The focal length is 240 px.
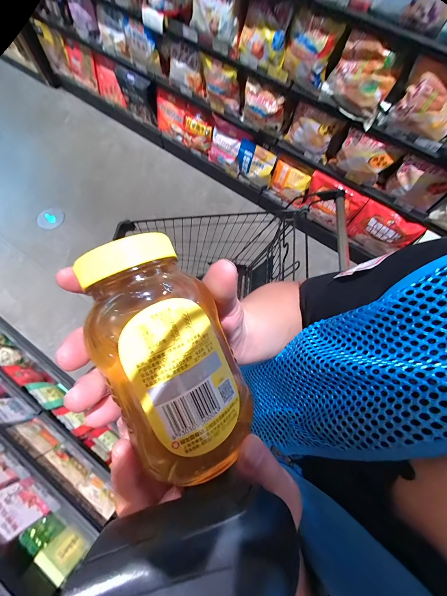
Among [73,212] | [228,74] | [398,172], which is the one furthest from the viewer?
[73,212]

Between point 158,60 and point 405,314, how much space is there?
182.3 centimetres

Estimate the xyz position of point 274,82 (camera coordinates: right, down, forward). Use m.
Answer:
(0.233, -0.982, 1.116)

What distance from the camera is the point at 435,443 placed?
160mm

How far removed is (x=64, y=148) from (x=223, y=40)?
1.328 meters

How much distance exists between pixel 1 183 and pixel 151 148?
103.8cm

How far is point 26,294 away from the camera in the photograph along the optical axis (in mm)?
1446

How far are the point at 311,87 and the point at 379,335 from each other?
1.274 m

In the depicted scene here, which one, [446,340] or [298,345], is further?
[298,345]

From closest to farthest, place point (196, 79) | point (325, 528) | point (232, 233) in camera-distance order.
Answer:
point (325, 528) → point (232, 233) → point (196, 79)

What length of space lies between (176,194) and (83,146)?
0.738 meters

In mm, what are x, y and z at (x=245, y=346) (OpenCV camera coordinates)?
(22, 49, 249)

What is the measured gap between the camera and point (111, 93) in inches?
67.51

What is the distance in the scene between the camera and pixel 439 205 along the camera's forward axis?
107.2cm

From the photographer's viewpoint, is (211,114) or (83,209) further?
(83,209)

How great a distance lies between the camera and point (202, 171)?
175.2cm

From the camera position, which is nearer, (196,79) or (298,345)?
(298,345)

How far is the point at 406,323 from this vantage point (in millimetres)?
201

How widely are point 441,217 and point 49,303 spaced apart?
82.31 inches

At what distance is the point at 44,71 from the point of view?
1885 mm

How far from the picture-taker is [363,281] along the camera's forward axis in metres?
0.256

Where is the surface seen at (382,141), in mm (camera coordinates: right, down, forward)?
(658, -647, 1010)

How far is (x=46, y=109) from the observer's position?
72.30 inches
